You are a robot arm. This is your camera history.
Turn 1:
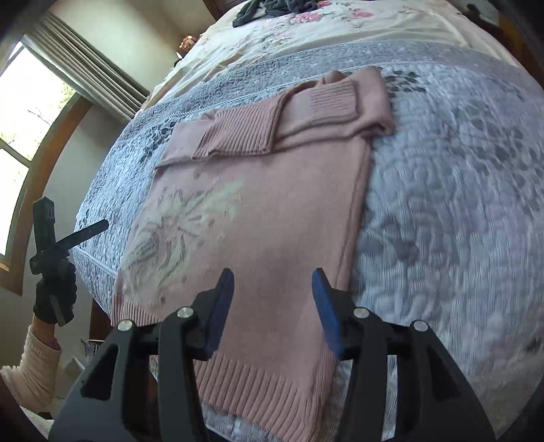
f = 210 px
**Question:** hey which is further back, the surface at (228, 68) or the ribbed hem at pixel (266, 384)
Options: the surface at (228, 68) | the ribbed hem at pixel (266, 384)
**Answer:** the surface at (228, 68)

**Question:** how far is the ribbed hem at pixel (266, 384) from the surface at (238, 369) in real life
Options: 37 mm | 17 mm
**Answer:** 37 mm

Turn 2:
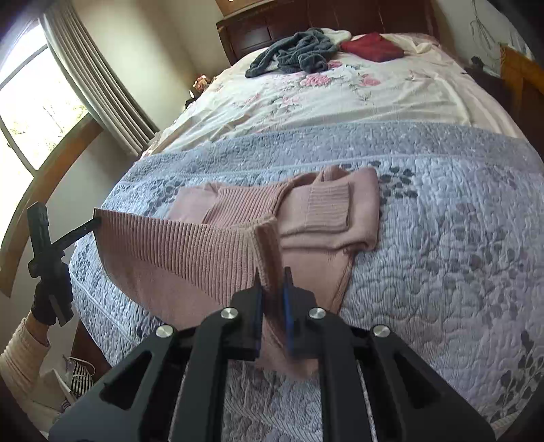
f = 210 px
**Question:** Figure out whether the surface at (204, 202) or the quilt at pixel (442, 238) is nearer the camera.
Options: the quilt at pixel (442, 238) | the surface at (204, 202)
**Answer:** the quilt at pixel (442, 238)

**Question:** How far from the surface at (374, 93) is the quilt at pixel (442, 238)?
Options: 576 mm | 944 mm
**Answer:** 576 mm

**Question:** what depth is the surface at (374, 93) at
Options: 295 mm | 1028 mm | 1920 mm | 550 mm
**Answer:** 550 mm

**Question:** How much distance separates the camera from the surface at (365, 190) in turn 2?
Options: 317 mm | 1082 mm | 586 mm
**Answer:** 317 mm

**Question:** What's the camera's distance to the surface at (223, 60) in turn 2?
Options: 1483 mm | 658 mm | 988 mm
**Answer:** 1483 mm

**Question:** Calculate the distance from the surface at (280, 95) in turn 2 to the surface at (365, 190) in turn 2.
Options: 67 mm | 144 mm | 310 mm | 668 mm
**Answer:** 668 mm

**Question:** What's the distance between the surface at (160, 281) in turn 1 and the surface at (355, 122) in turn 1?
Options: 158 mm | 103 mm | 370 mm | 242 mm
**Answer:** 370 mm

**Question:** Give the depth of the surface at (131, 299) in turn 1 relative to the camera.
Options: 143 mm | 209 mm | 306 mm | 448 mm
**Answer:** 306 mm

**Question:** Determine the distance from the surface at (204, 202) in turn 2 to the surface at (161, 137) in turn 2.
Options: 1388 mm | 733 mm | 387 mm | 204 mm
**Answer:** 733 mm

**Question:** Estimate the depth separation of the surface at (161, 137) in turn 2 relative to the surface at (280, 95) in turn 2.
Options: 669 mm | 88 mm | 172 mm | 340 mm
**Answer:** 172 mm

